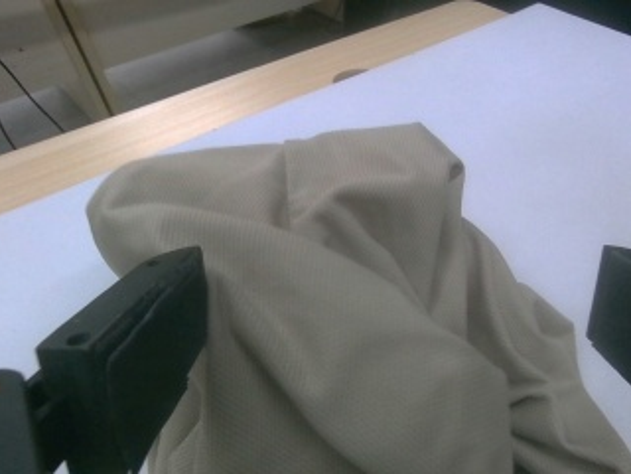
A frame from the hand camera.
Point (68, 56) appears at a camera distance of 47 inches.
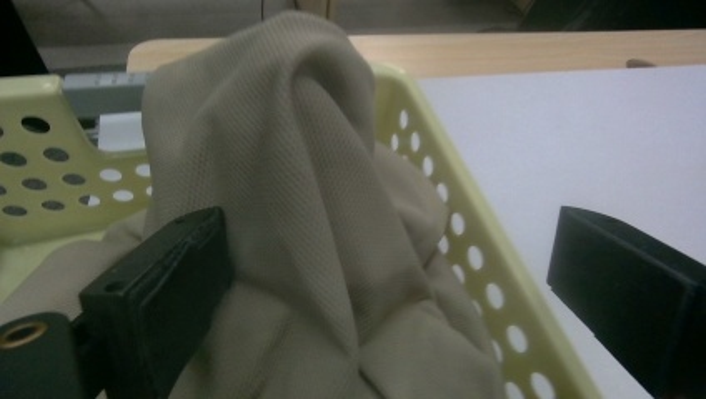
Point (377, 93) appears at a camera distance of 7 inches.
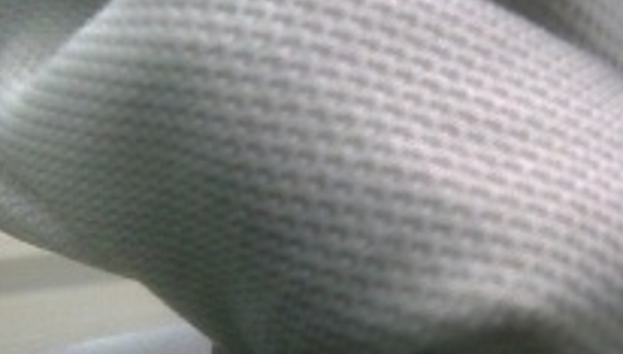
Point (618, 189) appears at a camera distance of 2 inches.
